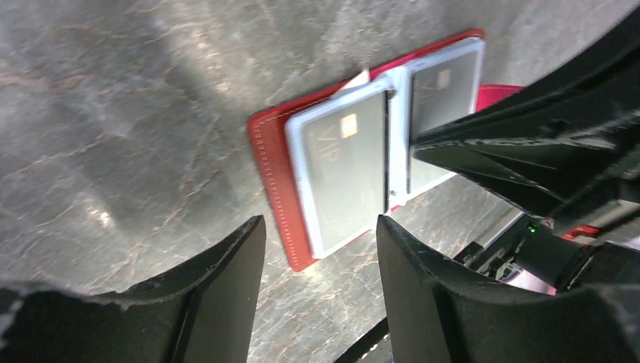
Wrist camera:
[request] Is the fingertip distance to the card holder at (272, 173) shorter than 20mm?
A: Yes B: No
[reply] B
